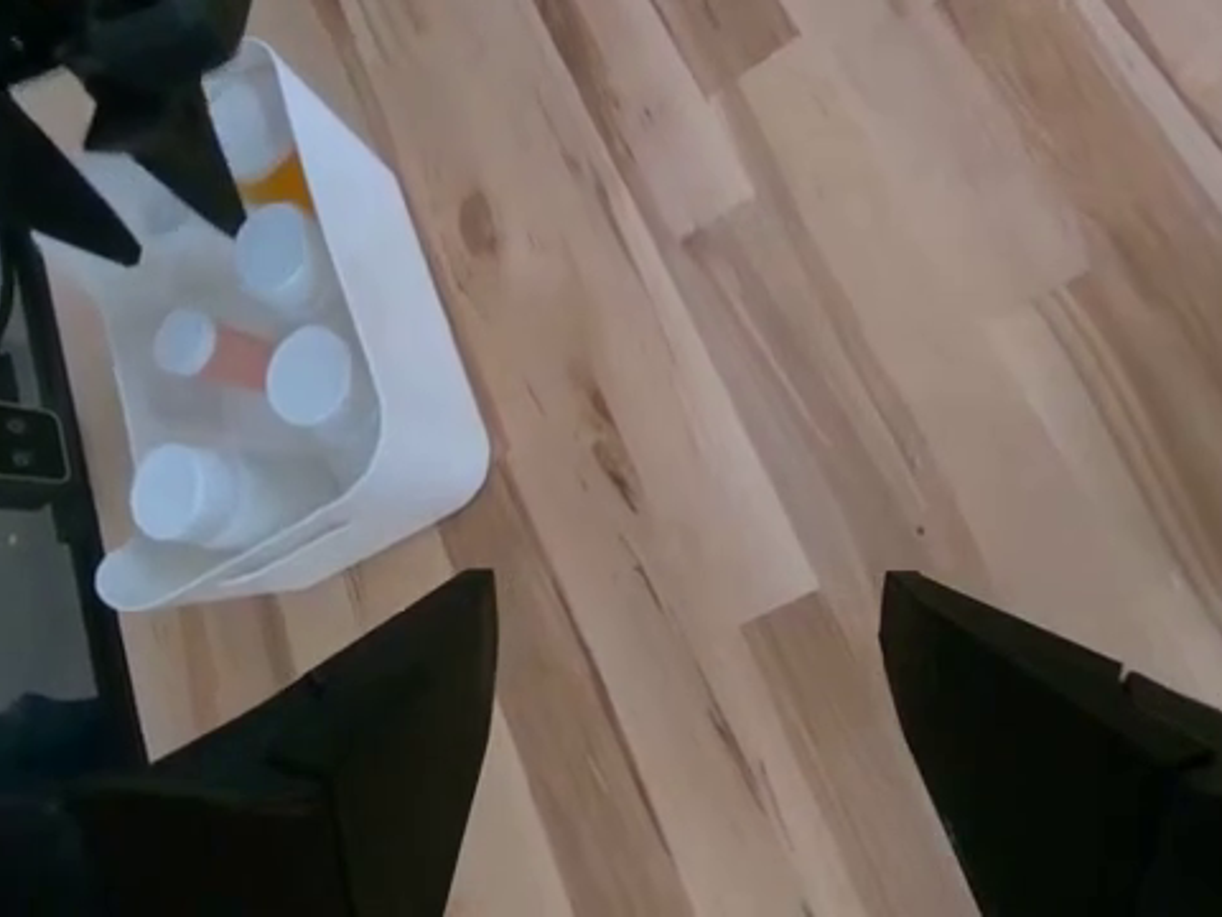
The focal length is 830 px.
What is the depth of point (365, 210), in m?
0.324
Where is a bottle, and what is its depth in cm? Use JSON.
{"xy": [210, 500], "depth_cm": 29.8}
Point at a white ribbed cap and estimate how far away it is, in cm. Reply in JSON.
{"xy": [248, 113], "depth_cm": 32.2}
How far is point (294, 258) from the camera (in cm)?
29.4
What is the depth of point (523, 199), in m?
0.355
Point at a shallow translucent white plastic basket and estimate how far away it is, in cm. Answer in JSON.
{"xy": [418, 482], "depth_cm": 29.2}
